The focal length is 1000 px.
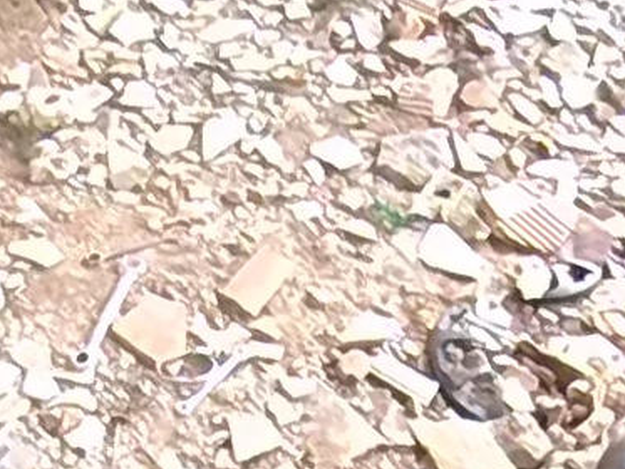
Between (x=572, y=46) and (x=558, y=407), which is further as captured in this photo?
(x=572, y=46)

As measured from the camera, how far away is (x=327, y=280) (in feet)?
3.751

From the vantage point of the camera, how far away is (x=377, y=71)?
4.679ft

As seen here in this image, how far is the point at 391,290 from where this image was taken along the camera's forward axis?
3.733ft

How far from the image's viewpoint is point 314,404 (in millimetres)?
1016

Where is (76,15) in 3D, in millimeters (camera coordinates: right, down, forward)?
(-344, -318, 1450)

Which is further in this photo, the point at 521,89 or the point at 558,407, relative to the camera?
the point at 521,89

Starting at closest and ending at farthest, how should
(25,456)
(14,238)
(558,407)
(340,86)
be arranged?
(25,456), (558,407), (14,238), (340,86)

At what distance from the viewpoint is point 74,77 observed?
1.351 meters

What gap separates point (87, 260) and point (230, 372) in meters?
0.220

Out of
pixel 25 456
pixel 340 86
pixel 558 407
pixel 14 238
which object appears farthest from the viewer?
pixel 340 86

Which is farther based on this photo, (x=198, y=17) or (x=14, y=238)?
(x=198, y=17)

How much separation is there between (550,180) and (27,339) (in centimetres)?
68.8

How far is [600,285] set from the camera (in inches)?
46.03

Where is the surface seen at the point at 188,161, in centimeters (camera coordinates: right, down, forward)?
(-15.8, -9.3, 127.4)

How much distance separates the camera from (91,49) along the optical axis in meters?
1.402

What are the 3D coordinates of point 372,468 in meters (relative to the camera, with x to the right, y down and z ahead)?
(0.058, 0.225, 0.966)

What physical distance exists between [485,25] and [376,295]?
56.6 cm

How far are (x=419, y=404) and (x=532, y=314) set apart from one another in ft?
0.632

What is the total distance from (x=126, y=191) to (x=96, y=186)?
0.039 metres

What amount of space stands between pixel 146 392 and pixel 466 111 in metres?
0.630

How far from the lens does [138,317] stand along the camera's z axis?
3.492ft

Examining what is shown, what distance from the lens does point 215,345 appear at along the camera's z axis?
41.23 inches
